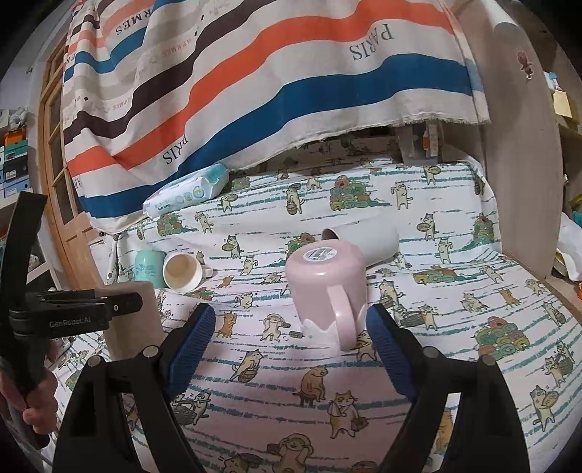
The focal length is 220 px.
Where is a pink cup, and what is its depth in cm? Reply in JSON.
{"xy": [326, 273], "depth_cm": 19.9}
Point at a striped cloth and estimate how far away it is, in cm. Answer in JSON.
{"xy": [172, 87], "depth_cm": 39.7}
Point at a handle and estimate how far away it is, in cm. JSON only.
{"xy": [338, 298], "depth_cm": 18.4}
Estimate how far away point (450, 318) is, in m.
0.203
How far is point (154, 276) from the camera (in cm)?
43.1
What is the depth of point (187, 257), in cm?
40.7
